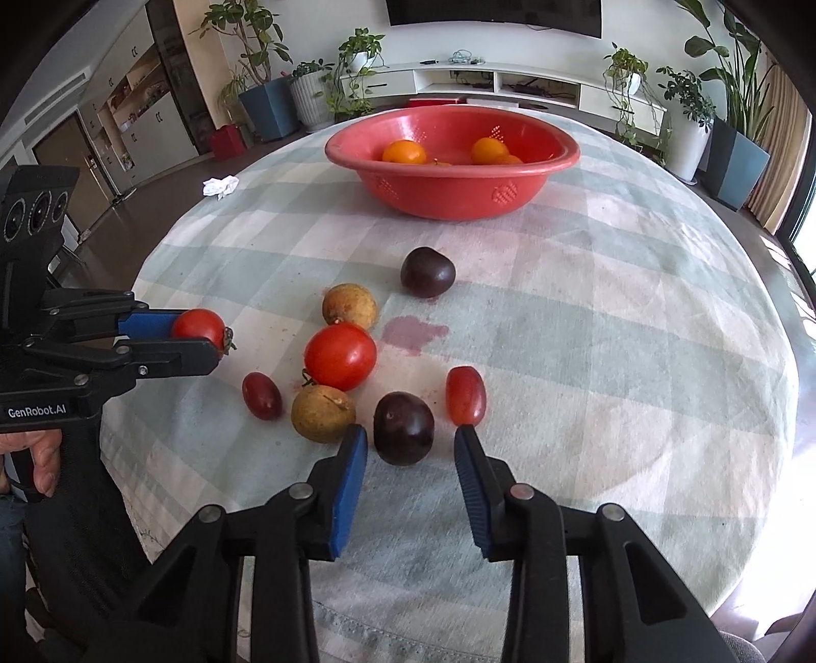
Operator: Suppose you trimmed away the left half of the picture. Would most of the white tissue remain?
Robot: No.
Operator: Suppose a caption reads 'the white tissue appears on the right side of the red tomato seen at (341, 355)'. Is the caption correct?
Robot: No.
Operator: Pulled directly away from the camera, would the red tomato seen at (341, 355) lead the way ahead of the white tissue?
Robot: No.
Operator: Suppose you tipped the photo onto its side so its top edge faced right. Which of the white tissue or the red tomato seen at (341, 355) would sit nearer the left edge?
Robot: The red tomato.
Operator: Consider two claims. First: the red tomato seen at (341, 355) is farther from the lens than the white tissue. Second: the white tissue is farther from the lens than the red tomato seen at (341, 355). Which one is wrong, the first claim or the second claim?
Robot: The first claim.
